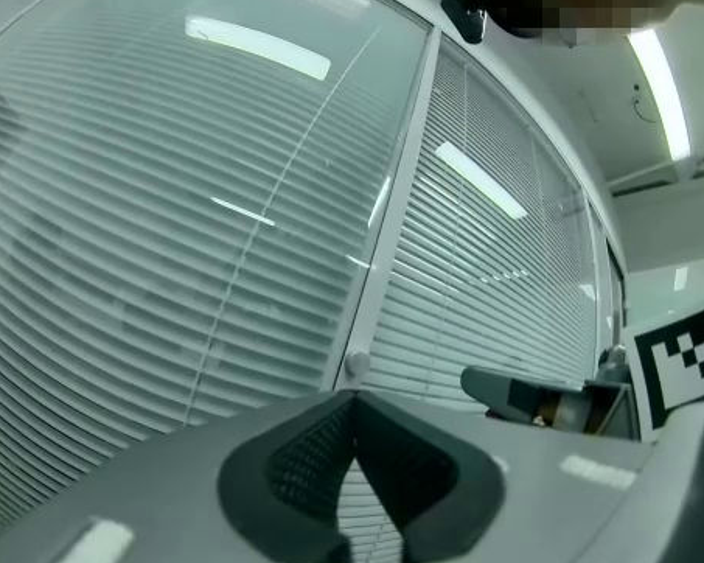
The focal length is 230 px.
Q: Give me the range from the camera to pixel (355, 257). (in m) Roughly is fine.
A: 0.33 m
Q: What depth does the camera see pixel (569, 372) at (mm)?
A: 560 mm
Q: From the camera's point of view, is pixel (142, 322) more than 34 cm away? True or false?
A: False
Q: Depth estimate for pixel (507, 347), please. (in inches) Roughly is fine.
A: 17 in
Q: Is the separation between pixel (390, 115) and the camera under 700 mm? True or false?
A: True
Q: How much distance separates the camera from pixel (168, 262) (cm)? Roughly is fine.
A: 24 cm
